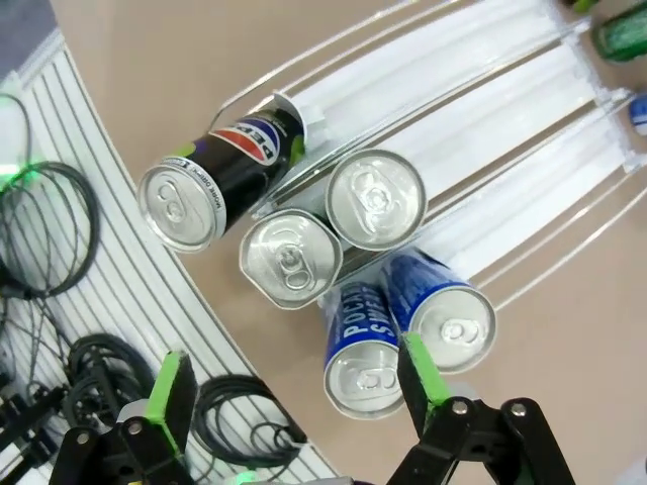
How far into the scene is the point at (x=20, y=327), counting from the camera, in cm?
56.4 cm
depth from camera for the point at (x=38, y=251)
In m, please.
0.539 m
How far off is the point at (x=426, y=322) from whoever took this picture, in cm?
18.8 cm
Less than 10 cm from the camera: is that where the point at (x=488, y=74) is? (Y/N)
N
